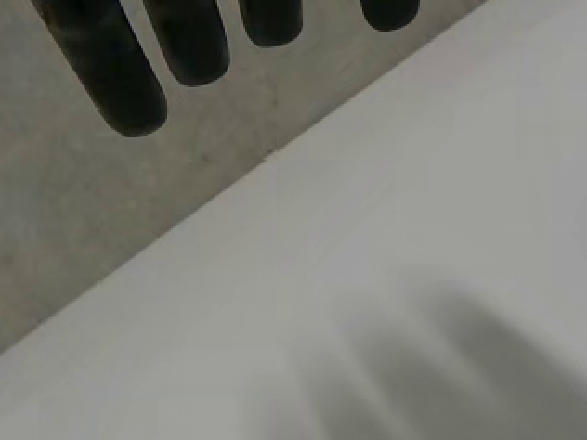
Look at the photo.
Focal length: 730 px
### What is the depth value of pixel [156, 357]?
Around 16.0 in

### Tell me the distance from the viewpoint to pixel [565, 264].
Around 9.3 in

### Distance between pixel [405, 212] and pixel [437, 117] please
Around 4.4 in

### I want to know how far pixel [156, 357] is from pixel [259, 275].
Around 2.8 in

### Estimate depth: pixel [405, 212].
Around 14.0 in

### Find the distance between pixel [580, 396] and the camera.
Around 7.2 in

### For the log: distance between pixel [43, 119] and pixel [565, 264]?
Around 18.3 in

